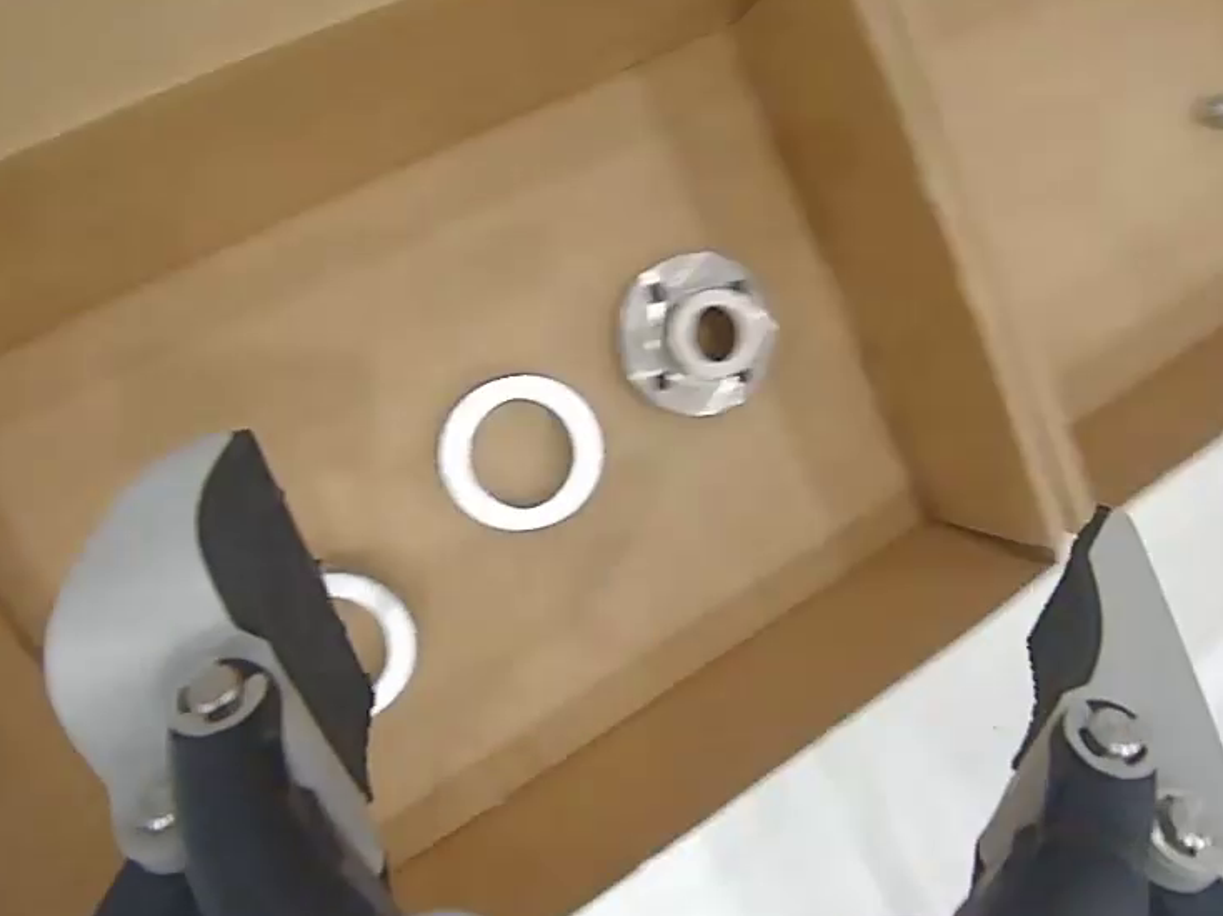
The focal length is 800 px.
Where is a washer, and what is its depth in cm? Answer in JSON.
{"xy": [519, 388], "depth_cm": 25.3}
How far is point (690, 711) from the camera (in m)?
0.280
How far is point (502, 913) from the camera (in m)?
0.235
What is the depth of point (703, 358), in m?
0.266
